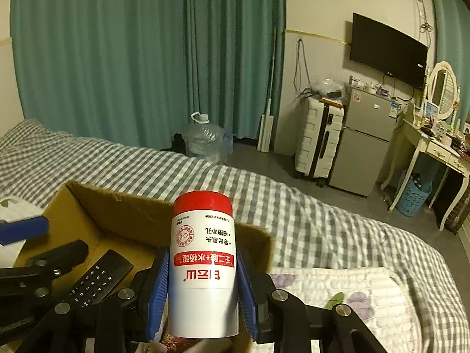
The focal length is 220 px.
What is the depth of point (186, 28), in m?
1.584
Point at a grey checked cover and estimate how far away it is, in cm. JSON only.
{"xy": [308, 214], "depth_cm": 31.3}
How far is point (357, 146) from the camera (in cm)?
123.5
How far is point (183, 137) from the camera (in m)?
1.553
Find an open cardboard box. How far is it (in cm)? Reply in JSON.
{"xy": [87, 200], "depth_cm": 21.6}
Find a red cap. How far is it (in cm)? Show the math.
Location: (203, 202)
Edges: (174, 203), (231, 204)
Size in pixels = sqrt((231 - 174)^2 + (204 - 203)^2) = 57 px
Real size ≈ 3.1 cm
Depth = focal length * real size / size in pixels = 220 * 3.1 / 57 = 12.0 cm
